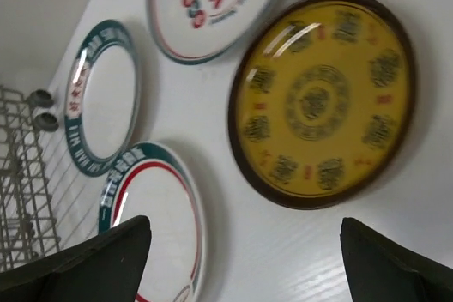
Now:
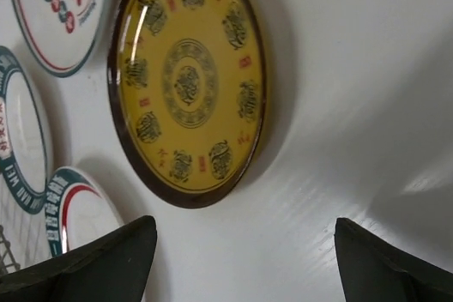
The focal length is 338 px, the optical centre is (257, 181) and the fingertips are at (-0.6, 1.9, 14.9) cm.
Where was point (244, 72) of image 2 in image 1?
[379, 107]
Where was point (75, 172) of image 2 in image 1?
[162, 149]
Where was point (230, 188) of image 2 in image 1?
[339, 200]
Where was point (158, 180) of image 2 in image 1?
[256, 176]
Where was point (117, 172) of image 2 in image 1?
[202, 159]
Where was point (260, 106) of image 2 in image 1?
[394, 140]
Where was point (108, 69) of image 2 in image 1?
[238, 70]
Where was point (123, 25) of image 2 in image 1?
[265, 38]
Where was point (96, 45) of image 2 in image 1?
[234, 47]
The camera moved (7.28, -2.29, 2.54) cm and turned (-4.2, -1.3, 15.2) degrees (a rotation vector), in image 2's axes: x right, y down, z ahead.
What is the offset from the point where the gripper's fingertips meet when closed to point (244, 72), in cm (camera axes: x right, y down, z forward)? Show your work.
Same point in image 1: (379, 107)
Lens distortion: small
With the camera's turn undone = (379, 107) rotated by (4.2, 1.3, -15.2) degrees = (363, 49)
Parallax in x = 363 − 244 = 119 px
Pixels from centre = 363 − 257 = 106 px
Depth = (focal length × move right − pixels from centre × move ahead) / parallax = (338 × 7.28 − 106 × 2.54) / 119 = (2460.64 − 269.24) / 119 = 2191.4 / 119 = 18.4 cm
Right of the camera = (x − centre x) × depth / focal length = (244 − 257) × 18.4 / 338 = -0.7 cm
Down from the camera = (y − centre y) × depth / focal length = (72 − 181) × 18.4 / 338 = -5.9 cm
Offset = (right, down, depth) − fingertips = (-0.7, -5.9, 18.4) − (-0.6, 1.9, 14.9) = (-0.1, -7.8, 3.5) cm
Between the fingers? no
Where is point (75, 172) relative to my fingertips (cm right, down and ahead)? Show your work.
Same point in image 1: (162, 149)
Lens distortion: small
With the camera's turn undone = (162, 149) rotated by (4.2, 1.3, -15.2) degrees = (161, 150)
Parallax in x = 161 − 75 = 86 px
Pixels from centre = 161 − 257 = -96 px
Depth = (focal length × move right − pixels from centre × move ahead) / parallax = (338 × 7.28 − (-96) × 2.54) / 86 = (2460.64 − (-243.84)) / 86 = 2704.48 / 86 = 31.4 cm
Right of the camera ≈ -17.1 cm
Down from the camera ≈ -0.9 cm
Offset = (right, down, depth) − fingertips = (-17.1, -0.9, 31.4) − (-0.6, 1.9, 14.9) = (-16.5, -2.8, 16.5) cm
Between the fingers? no
